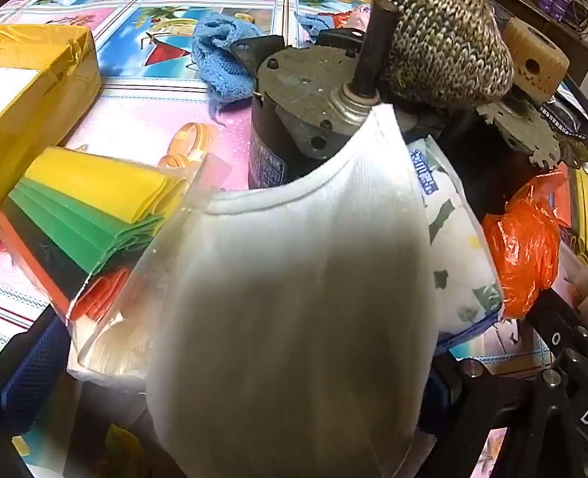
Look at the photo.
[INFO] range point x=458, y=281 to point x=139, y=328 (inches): 3.1
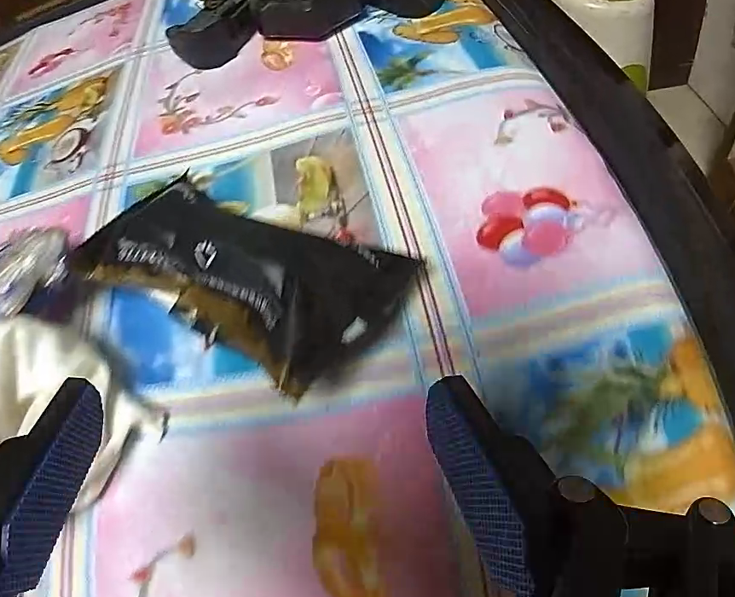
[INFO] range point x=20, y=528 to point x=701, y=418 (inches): 8.0
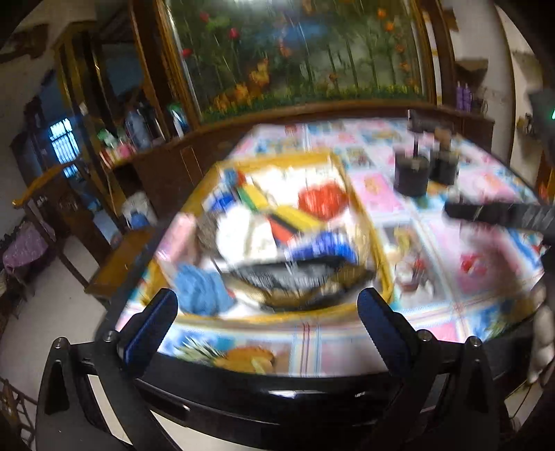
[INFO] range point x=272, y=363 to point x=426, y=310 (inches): 5.6
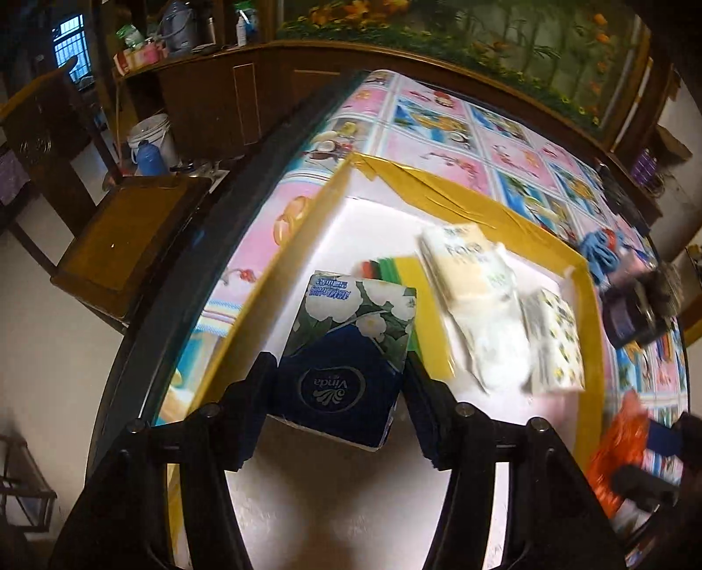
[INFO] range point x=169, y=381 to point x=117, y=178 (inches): 33.9
